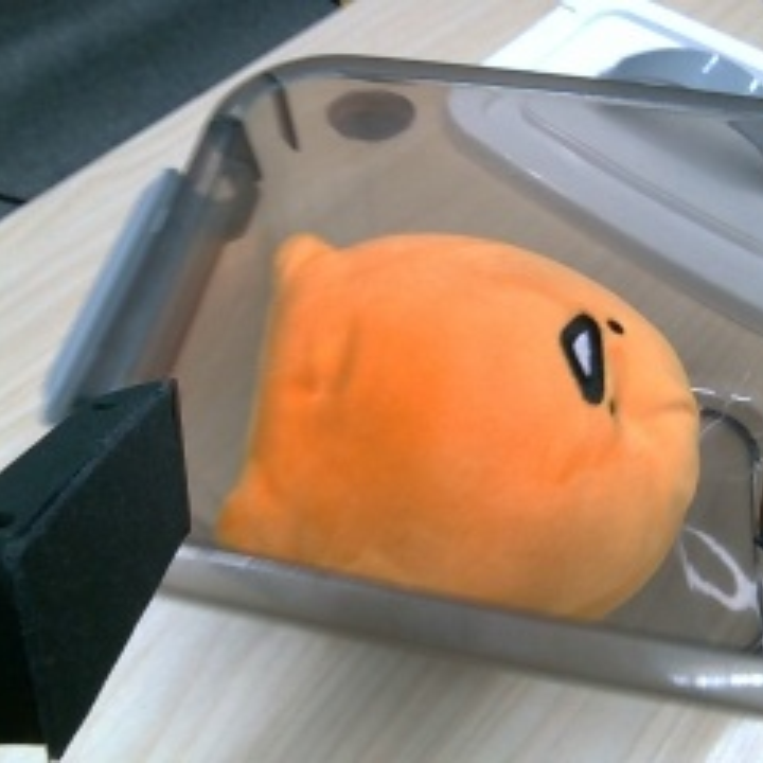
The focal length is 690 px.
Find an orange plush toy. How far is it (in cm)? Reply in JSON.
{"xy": [462, 421], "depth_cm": 17.2}
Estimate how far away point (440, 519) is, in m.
0.171
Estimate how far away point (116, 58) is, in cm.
142.2
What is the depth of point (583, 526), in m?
0.175
